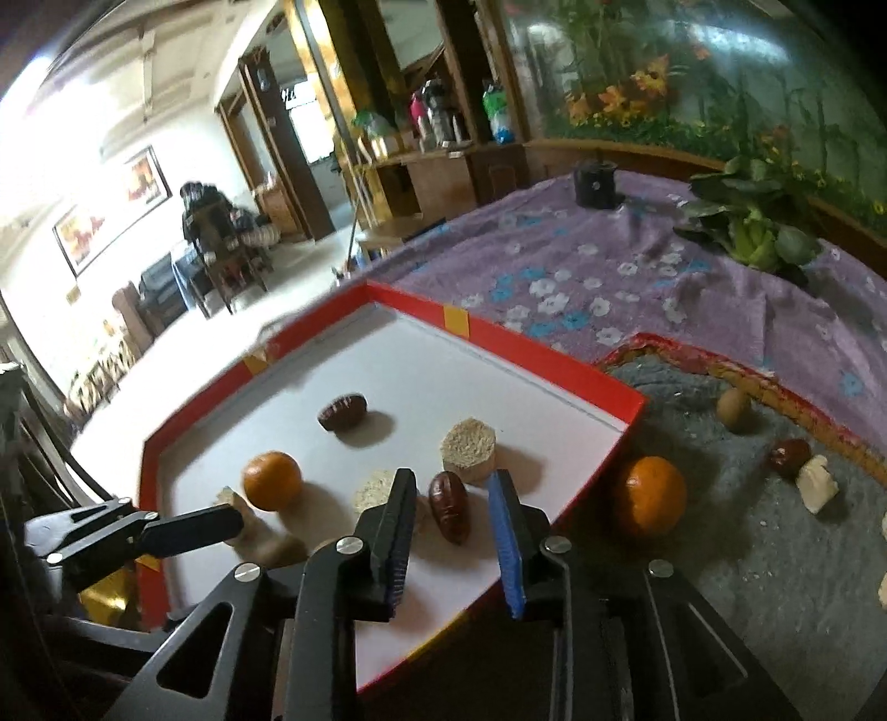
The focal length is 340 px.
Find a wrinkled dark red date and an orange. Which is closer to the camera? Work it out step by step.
Wrinkled dark red date: at (448, 497), depth: about 13.7 cm
Orange: at (651, 489), depth: about 10.8 cm
Comparison: 10.8 < 13.7
Closer: orange
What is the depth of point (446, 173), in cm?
130.9
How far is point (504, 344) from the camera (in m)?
0.198
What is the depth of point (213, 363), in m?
2.009
